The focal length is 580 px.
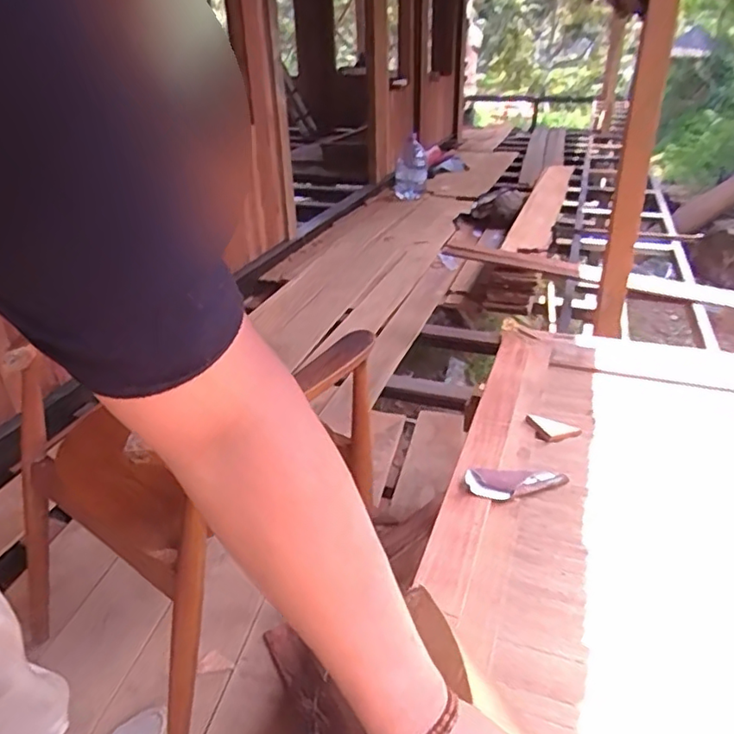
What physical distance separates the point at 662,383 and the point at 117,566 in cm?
127.9

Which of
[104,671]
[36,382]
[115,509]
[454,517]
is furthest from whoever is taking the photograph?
[104,671]

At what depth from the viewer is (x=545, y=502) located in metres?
0.864

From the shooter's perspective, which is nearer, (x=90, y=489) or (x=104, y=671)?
(x=90, y=489)

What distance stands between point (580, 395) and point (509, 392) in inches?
5.27

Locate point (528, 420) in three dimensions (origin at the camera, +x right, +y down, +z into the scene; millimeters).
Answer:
(283, 93, 1021)

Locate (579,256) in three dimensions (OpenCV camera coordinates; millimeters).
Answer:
(952, -492, 2600)

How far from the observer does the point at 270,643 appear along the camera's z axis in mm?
1194

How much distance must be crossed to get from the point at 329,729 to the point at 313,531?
3.038 ft

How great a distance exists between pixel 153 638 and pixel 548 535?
96.1cm

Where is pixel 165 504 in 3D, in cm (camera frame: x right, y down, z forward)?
(-34.1, 23.3, 98.2)

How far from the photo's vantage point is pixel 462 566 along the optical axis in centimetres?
73.2

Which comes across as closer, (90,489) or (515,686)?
(515,686)

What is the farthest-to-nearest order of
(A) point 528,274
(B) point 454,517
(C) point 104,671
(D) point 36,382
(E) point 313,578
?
(A) point 528,274 → (C) point 104,671 → (D) point 36,382 → (B) point 454,517 → (E) point 313,578

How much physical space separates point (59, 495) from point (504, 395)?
82.0 cm

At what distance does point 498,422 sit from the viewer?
1023 millimetres

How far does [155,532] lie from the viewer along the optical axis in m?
0.924

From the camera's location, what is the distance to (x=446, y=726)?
361 millimetres

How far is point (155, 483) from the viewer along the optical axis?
1007 millimetres

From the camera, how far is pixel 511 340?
50.53 inches

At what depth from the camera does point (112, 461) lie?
1.008 metres

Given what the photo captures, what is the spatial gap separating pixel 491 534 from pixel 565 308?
6.782 ft
